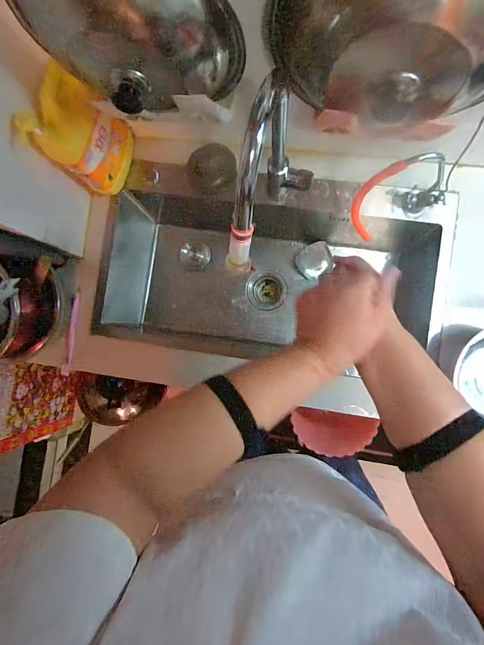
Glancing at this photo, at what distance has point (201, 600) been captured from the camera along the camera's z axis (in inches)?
9.29

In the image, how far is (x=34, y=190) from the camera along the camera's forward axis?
0.579m

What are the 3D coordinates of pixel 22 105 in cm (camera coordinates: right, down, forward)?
(-33.6, -33.2, 51.2)

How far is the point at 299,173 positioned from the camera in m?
0.635

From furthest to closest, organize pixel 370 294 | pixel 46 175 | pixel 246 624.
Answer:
pixel 46 175 → pixel 370 294 → pixel 246 624

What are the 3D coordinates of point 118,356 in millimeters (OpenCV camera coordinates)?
(-308, 85, 831)

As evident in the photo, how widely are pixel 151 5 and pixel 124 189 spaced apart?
0.385 meters

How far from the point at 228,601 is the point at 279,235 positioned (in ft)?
2.573

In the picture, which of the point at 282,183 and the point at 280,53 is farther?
the point at 282,183

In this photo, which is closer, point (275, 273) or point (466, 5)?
point (466, 5)

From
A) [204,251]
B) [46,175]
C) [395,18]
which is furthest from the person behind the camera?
[204,251]

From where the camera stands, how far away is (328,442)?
73.7 cm

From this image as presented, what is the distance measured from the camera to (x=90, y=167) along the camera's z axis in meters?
0.654

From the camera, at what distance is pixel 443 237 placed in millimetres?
690

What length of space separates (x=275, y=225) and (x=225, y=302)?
0.243 m

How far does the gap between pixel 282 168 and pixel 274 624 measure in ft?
2.006

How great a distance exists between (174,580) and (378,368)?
0.921ft

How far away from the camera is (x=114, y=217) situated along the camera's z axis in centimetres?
76.6

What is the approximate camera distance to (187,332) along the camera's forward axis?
92.5cm

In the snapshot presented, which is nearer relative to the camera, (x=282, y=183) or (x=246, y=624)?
(x=246, y=624)

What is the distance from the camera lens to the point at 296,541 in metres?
0.299

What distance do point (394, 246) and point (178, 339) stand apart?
0.612 m

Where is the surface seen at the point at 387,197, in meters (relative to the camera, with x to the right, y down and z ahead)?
(0.320, -0.274, 0.736)
